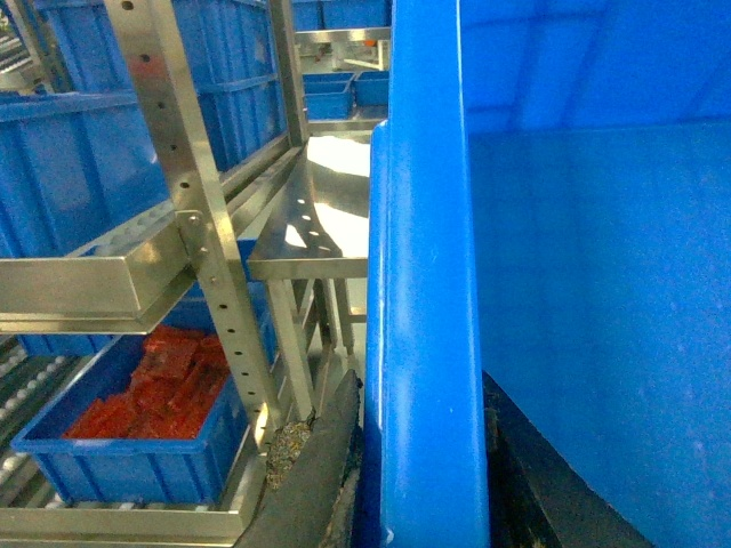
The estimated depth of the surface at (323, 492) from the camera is 2.6 inches.
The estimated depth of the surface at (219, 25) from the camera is 34.8 inches.
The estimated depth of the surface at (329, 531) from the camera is 2.5 inches.
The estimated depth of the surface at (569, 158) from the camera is 10.5 inches.
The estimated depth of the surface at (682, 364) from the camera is 8.9 inches.
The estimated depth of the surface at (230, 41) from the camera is 37.0 inches.
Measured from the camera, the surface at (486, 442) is 3.0 inches away.
